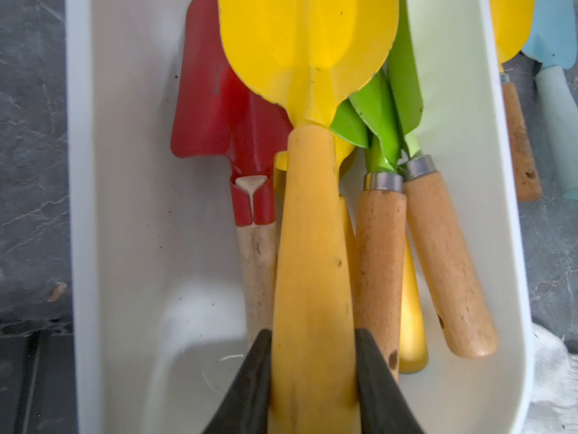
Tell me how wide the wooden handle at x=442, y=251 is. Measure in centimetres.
It measures about 2.2 cm.
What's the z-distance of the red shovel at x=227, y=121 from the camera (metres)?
0.121 m, roughly.
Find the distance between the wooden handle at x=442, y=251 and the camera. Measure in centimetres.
12.6 cm from the camera.
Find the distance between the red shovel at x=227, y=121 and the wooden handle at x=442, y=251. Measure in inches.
That's roughly 4.4 in.
